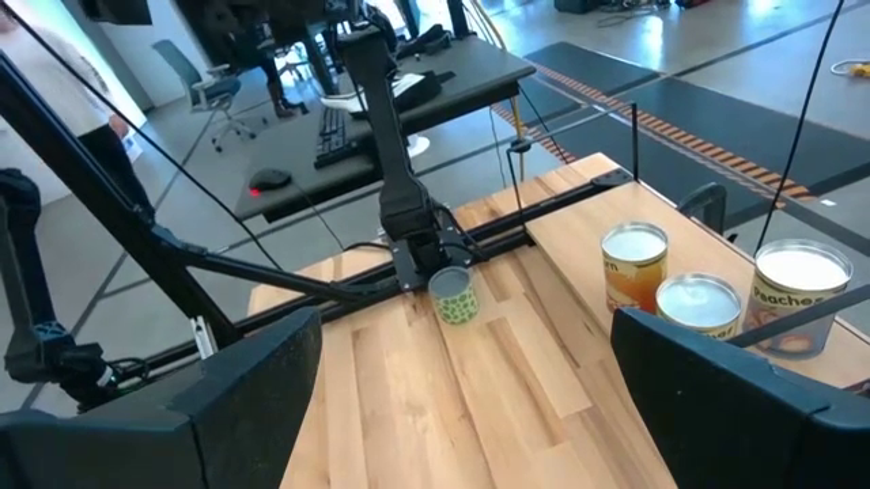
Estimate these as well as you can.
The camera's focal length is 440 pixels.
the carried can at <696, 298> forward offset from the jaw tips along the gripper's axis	26.7 cm
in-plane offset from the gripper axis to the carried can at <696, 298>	Right: 23.5 cm and down: 13.0 cm
